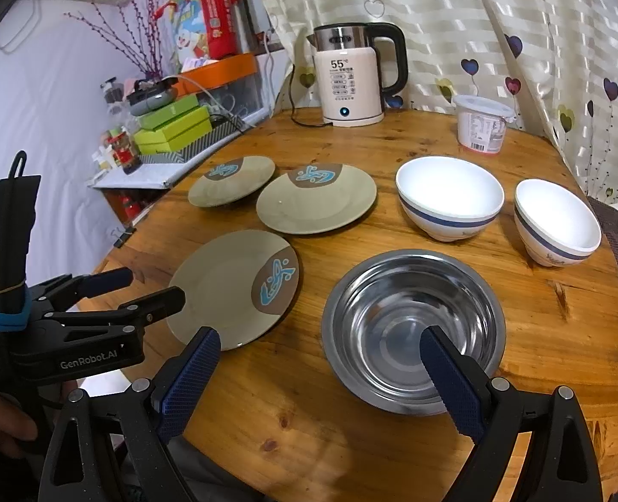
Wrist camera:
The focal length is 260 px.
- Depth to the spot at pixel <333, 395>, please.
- Close to 17.1cm.
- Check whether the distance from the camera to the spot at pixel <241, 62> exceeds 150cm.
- Nope
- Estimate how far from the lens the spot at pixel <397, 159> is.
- The spot at pixel <397, 159> sits about 39.0cm away.
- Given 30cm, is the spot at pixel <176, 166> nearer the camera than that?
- Nope
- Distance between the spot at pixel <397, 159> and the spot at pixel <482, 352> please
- It's about 33.2cm.
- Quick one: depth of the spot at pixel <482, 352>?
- It's 14.0cm away.
